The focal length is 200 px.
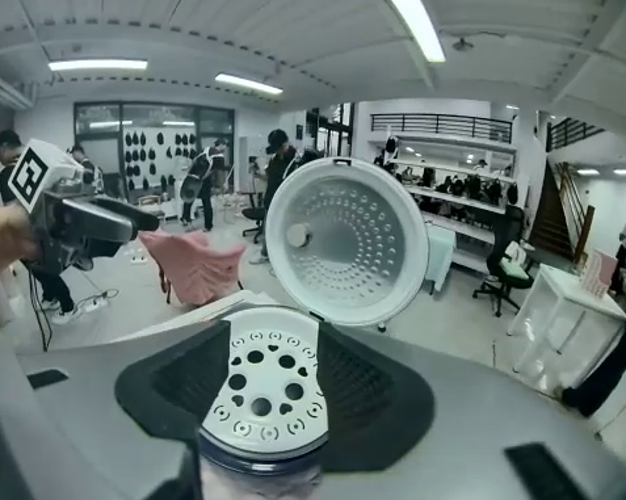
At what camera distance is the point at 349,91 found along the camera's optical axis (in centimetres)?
326.1

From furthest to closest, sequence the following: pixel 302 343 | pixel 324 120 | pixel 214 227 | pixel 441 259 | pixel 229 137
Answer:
pixel 324 120, pixel 229 137, pixel 214 227, pixel 441 259, pixel 302 343

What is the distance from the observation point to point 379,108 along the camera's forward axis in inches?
163.09

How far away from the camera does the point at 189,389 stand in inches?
2.65

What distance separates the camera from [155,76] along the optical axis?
199.4cm

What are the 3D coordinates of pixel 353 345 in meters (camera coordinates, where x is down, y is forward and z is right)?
(0.044, 0.088, 0.019)

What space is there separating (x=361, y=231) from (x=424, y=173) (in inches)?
140.23

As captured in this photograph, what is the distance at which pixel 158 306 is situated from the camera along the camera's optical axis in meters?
1.514

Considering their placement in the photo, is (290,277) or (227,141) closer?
(290,277)

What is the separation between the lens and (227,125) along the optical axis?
12.433 ft

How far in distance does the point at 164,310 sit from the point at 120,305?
523 millimetres

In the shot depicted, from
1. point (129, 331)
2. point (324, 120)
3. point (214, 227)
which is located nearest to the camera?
point (129, 331)

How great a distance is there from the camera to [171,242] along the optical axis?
97.6 cm

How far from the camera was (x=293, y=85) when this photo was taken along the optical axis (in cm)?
312.9

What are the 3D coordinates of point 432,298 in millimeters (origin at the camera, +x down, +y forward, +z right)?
(553, 2110, 1336)

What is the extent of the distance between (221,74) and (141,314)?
3.148 meters

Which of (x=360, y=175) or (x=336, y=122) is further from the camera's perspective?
(x=336, y=122)

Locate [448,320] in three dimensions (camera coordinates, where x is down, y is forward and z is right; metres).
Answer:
(0.708, 1.796, 1.338)

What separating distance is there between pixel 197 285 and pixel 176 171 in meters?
3.536

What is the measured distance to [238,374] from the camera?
26.6 centimetres

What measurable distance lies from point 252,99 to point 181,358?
5364 mm

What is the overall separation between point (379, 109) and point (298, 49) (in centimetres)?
296.9

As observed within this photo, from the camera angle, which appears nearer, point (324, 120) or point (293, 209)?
point (293, 209)
